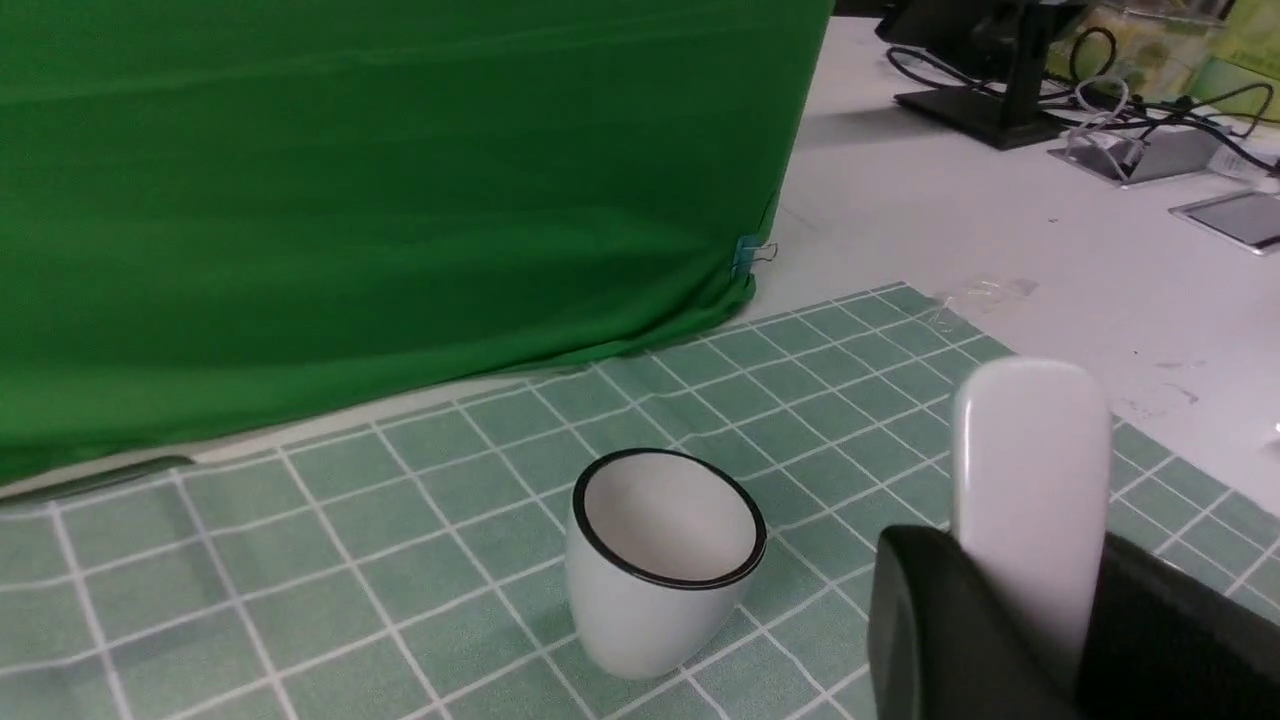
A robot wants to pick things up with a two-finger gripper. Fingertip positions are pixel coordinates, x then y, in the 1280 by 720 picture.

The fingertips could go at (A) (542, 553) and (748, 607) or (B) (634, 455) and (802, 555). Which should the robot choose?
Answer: A

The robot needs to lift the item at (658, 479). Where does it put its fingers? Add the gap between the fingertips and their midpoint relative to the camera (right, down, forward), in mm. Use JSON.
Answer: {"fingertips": [[544, 545], [749, 619]], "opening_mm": 90, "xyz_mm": [1, 88, 375]}

